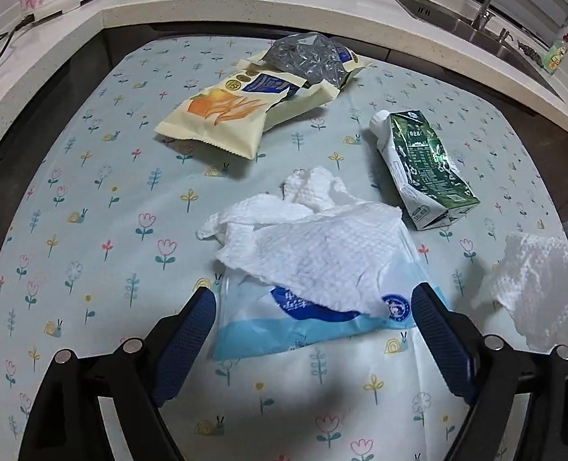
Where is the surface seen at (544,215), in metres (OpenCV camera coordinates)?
(0.348, -0.012, 0.254)

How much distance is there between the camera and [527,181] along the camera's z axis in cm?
28.2

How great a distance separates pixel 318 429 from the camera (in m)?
0.14

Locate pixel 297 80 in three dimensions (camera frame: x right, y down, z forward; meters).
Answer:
(0.011, -0.157, 0.263)

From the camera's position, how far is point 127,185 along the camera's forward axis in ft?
0.70

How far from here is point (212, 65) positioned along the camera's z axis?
0.32m

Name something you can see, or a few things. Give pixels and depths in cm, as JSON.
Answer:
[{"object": "untouched blue tissue pack", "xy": [293, 323], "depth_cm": 15.5}]

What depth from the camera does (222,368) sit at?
0.516ft

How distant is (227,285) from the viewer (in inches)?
6.98

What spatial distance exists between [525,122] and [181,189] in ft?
2.33

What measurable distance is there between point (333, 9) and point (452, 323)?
42.5cm

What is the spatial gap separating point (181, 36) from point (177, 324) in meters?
0.45

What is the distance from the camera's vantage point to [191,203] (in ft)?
0.69

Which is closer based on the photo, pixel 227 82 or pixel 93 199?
pixel 93 199

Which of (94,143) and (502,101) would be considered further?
(502,101)

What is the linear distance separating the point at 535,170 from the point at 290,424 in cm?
47.4

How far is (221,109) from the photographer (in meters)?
0.22

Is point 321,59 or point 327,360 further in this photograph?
point 321,59
